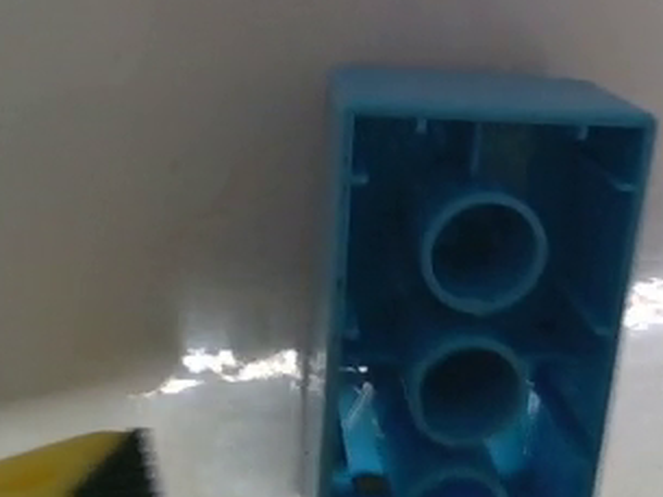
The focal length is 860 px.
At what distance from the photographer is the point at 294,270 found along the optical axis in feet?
0.358

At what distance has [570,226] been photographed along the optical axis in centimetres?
9.5

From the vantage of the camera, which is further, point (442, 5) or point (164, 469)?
point (164, 469)

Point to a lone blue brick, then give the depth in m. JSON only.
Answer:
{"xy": [477, 385], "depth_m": 0.097}

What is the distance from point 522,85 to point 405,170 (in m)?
0.017

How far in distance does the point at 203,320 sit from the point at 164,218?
0.014 metres

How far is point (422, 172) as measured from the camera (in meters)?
0.096

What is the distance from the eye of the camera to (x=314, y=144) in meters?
0.103

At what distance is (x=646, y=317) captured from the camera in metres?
0.116

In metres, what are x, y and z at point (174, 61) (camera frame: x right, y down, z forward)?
(-0.018, -0.021, 0.098)

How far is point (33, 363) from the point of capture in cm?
11.1

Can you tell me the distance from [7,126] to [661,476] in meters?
0.102

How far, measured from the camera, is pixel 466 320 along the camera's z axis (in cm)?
9.5

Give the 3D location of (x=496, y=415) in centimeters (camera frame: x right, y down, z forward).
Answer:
(1.8, 1.8, 9.5)

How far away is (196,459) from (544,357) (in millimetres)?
49

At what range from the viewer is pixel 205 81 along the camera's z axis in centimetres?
10.0
